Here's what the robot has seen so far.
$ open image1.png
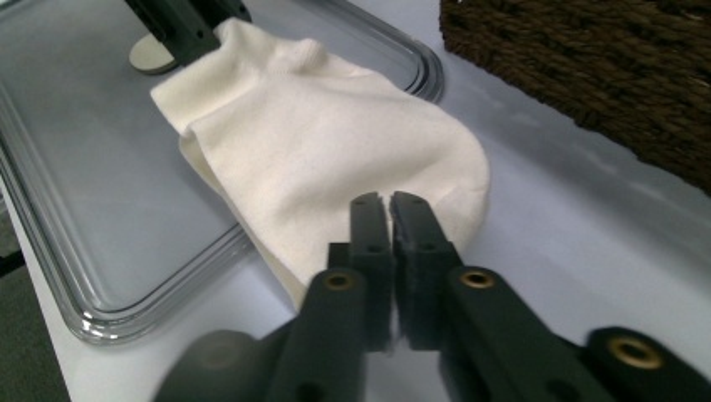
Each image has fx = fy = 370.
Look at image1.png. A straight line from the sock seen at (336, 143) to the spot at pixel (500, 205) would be 8 cm long.
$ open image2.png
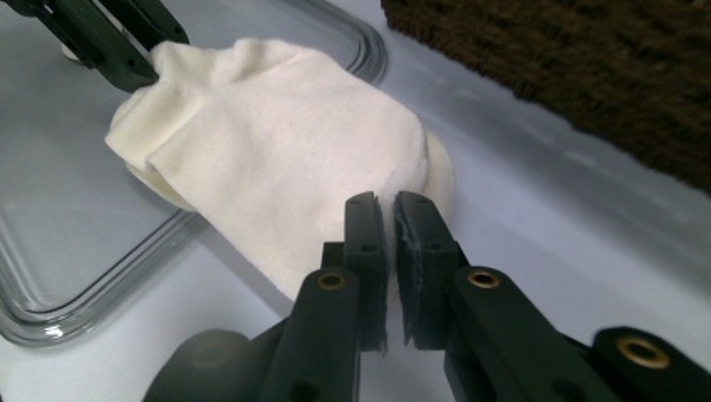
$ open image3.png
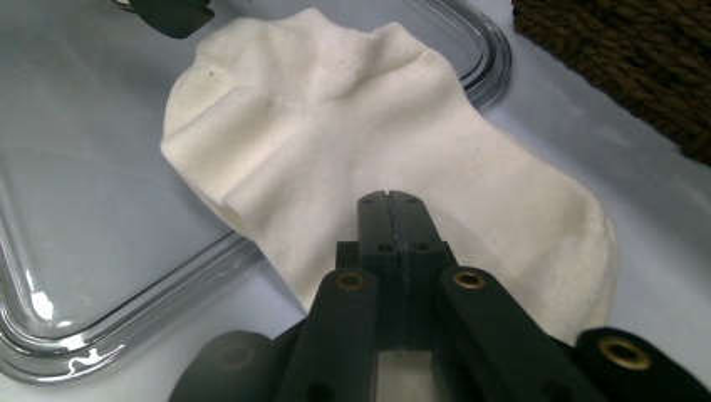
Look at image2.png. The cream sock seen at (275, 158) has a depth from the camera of 12 cm.
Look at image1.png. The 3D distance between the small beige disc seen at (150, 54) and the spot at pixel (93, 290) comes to 14 cm.
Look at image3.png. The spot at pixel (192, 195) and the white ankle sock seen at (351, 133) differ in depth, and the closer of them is the white ankle sock seen at (351, 133).
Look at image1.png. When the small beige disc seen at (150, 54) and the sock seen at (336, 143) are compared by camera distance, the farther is the small beige disc.
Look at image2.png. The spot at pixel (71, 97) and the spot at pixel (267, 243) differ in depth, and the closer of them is the spot at pixel (267, 243).
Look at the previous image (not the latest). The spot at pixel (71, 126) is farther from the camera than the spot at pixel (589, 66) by 6 cm.
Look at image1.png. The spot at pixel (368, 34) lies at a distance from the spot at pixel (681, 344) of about 19 cm.
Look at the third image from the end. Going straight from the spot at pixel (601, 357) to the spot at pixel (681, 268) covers 11 cm.
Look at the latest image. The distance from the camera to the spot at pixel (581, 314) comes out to 8 cm.
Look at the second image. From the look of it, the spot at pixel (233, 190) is 11 cm from the camera.
